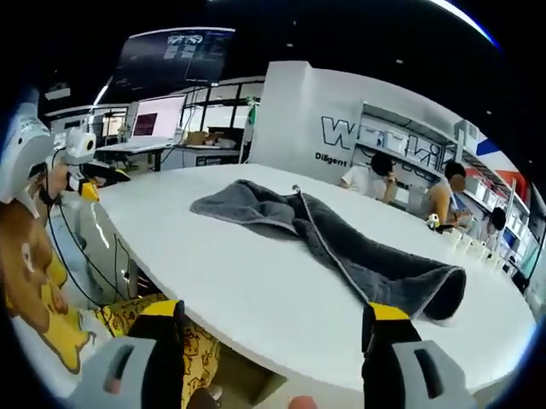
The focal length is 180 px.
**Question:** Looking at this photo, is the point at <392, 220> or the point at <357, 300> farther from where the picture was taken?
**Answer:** The point at <392, 220>

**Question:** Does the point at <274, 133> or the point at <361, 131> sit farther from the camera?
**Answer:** The point at <274, 133>

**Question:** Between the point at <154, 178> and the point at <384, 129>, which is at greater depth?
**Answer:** The point at <384, 129>

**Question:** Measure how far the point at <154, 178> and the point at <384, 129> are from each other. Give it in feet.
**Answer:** 9.9ft

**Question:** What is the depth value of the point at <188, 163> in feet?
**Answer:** 7.3ft

